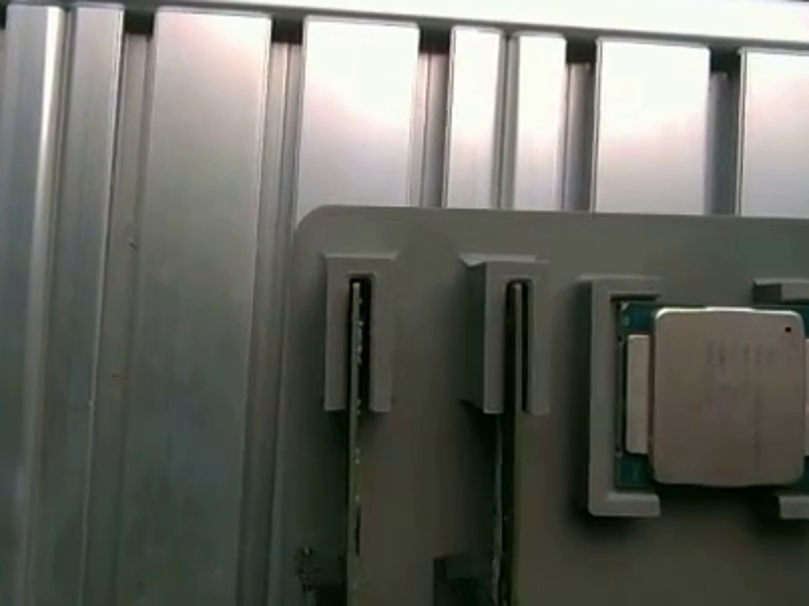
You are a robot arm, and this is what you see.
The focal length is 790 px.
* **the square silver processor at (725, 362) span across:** 4 cm
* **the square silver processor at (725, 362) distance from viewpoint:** 19 cm
